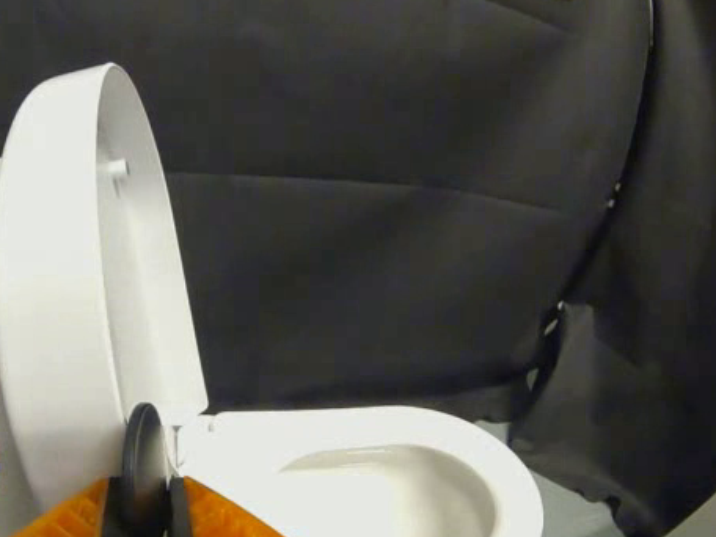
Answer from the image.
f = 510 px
How much distance separates the camera from the point at <272, 148>? Roughly is fine.
0.70 metres
Find the open bowl. Give the pixel, then the depth in m.
<401, 498>, 0.58 metres
